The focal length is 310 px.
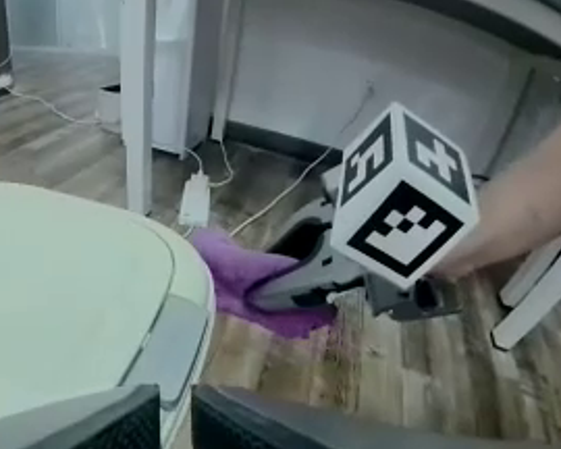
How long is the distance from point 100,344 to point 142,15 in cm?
65.6

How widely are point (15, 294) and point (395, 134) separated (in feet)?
0.787

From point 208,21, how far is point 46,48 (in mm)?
3468

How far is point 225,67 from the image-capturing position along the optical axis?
1.230 m

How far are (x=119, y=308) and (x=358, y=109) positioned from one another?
132.8cm

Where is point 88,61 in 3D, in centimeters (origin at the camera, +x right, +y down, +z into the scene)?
(-181.7, -170.1, 255.7)

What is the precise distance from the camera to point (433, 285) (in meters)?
0.267

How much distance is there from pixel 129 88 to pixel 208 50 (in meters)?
0.597

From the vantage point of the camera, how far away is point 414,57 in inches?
45.95

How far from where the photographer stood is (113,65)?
248.3 cm

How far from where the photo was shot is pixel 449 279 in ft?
0.877

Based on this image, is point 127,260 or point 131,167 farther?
point 131,167

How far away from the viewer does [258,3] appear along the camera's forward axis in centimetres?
112.0

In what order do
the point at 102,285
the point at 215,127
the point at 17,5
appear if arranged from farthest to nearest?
the point at 17,5
the point at 215,127
the point at 102,285

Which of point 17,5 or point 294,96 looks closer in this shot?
point 294,96

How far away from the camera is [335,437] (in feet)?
0.239

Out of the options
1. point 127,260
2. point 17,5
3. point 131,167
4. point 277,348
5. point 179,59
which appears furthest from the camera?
point 17,5

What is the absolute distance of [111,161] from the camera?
1071 millimetres

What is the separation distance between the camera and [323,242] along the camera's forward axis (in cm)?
26.2

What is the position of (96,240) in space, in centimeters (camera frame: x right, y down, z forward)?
(-12.5, 1.0, 19.0)

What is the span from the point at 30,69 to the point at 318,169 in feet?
8.925

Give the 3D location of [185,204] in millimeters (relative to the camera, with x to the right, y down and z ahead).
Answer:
(-277, -61, 909)
